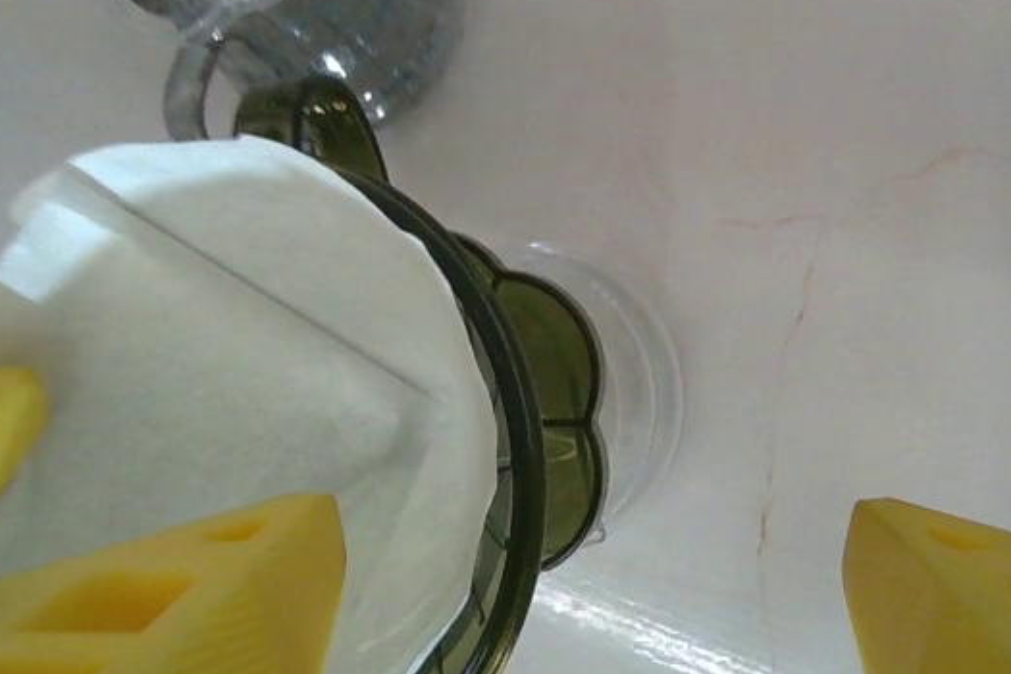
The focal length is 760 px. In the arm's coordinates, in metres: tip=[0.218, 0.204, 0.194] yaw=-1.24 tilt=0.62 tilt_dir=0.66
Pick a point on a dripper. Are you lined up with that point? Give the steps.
Dripper: at (524, 438)
Going straight down, the gripper lands at: (708, 415)
Gap right in the picture ≈ -0.014 m
Gap up in the picture ≈ 0.010 m (as if seen from straight overhead; perspective puts the point's pixel below the landing spot)
Picture right, in the arm's axes = (cos(yaw), sin(yaw)) = (cos(-1.24), sin(-1.24)) = (0.325, -0.946)
Picture up, in the arm's axes = (-sin(yaw), cos(yaw)) = (0.946, 0.325)
Move = gap right × picture right + gap up × picture up = -0.014 × (0.325, -0.946) + 0.010 × (0.946, 0.325) = (0.005, 0.016) m
New position = tip + move = (0.218, 0.204) + (0.005, 0.016) = (0.223, 0.220) m
Distance to move = √(0.005² + 0.016²) = 0.017 m
Lined up (within 0.02 m)? 0.017 < 0.02, so yes
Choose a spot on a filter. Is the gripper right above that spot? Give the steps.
Filter: at (222, 361)
Going straight down, the gripper lands at: (708, 415)
Gap right in the picture ≈ -0.072 m
Gap up in the picture ≈ 0.022 m
Picture right, in the arm's axes = (cos(yaw), sin(yaw)) = (cos(-1.24), sin(-1.24)) = (0.325, -0.946)
Picture up, in the arm's axes = (-sin(yaw), cos(yaw)) = (0.946, 0.325)
Move = gap right × picture right + gap up × picture up = -0.072 × (0.325, -0.946) + 0.022 × (0.946, 0.325) = (-0.003, 0.075) m
New position = tip + move = (0.218, 0.204) + (-0.003, 0.075) = (0.215, 0.279) m
Distance to move = √((-0.003)² + 0.075²) = 0.075 m
Lined up (within 0.02 m)? 0.075 ≥ 0.02, so no
